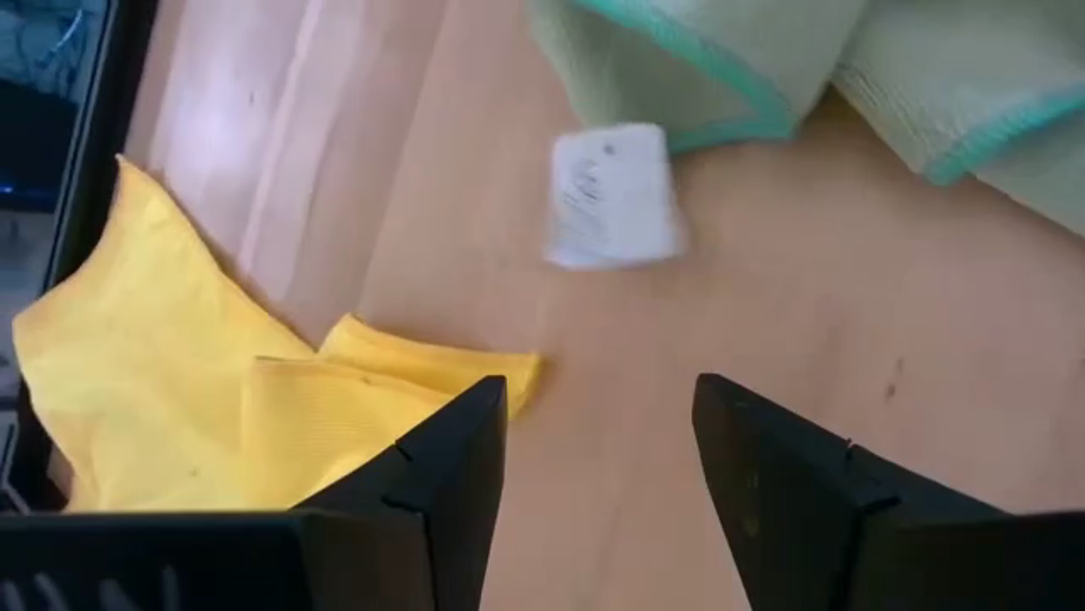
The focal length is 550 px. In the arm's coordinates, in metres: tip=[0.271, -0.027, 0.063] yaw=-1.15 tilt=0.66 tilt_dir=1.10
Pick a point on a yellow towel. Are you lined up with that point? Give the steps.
Yellow towel: pixel (182, 418)
Going straight down, the gripper lands at: (681, 401)
Error right in the image ~ -0.262 m
Error up in the image ~ -0.012 m
Image right, in the arm's axes = (cos(yaw), sin(yaw)) = (cos(-1.15), sin(-1.15)) = (0.408, -0.913)
Image up, in the arm's axes = (-sin(yaw), cos(yaw)) = (0.913, 0.408)
Move = error right * image right + error up * image up = -0.262 * (0.408, -0.913) + (-0.012) * (0.913, 0.408) = (-0.118, 0.234) m
Target = tip + move = (0.271, -0.027) + (-0.118, 0.234) = (0.153, 0.207) m
Length of the move = sqrt((-0.118)**2 + 0.234**2) = 0.262 m
Lined up (within 0.02 m)? 0.262 >= 0.02, so no
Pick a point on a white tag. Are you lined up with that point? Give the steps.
White tag: pixel (616, 229)
Going straight down, the gripper lands at: (681, 401)
Error right in the image ~ -0.012 m
Error up in the image ~ 0.050 m
Image right, in the arm's axes = (cos(yaw), sin(yaw)) = (cos(-1.15), sin(-1.15)) = (0.408, -0.913)
Image up, in the arm's axes = (-sin(yaw), cos(yaw)) = (0.913, 0.408)
Move = error right * image right + error up * image up = -0.012 * (0.408, -0.913) + 0.050 * (0.913, 0.408) = (0.041, 0.031) m
Target = tip + move = (0.271, -0.027) + (0.041, 0.031) = (0.312, 0.004) m
Length of the move = sqrt(0.041**2 + 0.031**2) = 0.051 m
Lined up (within 0.02 m)? 0.051 >= 0.02, so no
